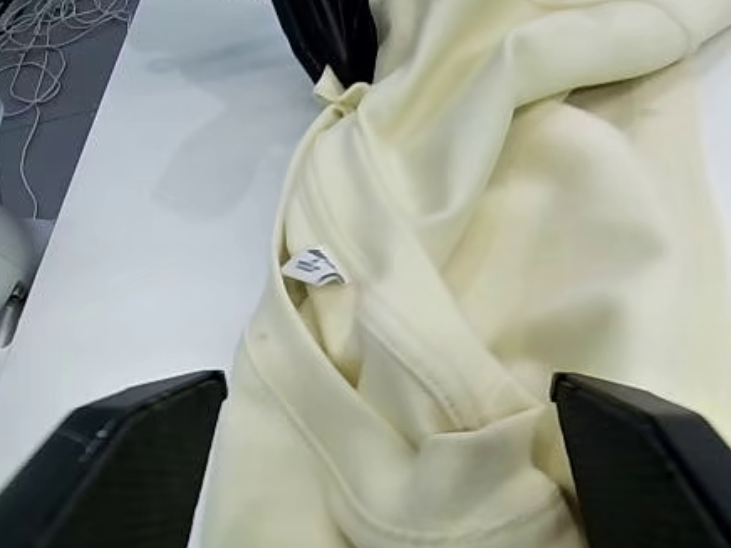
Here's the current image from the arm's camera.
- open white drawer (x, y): Not in view
- the surface at column 146, row 49 z distance from camera: 28.1 cm
- camera-to-surface at column 416, row 537 distance: 8.7 cm
